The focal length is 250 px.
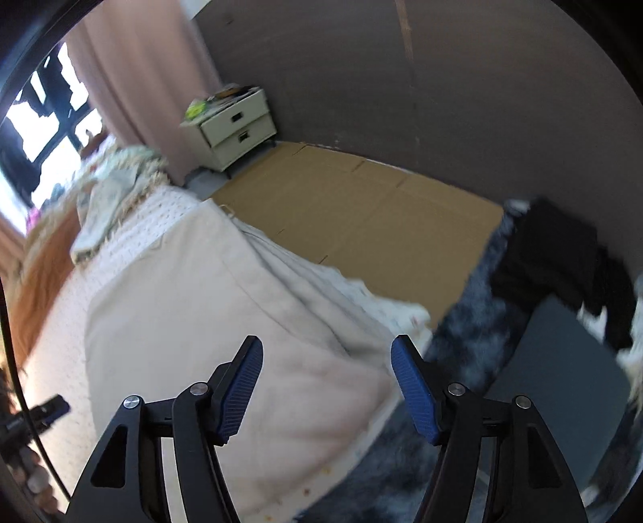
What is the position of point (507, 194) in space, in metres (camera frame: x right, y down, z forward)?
(0.671, -0.303, 0.691)

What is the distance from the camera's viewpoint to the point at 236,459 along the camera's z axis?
0.148 m

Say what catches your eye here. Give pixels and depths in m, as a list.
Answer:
- white nightstand [237, 124]: 1.106 m
- dark fluffy rug [474, 345]: 0.543 m

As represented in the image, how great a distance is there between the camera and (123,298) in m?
0.286

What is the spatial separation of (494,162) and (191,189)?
168.4 cm

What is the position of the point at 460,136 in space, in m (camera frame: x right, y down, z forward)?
(0.478, -0.493, 0.676)

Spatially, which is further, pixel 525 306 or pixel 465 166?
pixel 465 166

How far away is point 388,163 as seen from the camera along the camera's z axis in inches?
40.61

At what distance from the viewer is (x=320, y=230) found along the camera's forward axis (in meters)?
0.895

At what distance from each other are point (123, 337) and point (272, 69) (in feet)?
4.438

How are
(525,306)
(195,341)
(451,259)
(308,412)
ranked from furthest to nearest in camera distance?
1. (451,259)
2. (525,306)
3. (195,341)
4. (308,412)

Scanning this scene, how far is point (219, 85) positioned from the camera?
46.82 inches

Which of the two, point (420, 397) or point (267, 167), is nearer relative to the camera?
point (420, 397)

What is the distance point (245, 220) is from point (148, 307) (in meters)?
0.845

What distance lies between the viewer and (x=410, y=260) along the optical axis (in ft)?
2.411

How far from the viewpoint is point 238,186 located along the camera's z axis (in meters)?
1.239

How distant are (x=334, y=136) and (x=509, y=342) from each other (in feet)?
3.809

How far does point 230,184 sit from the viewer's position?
1.271 meters
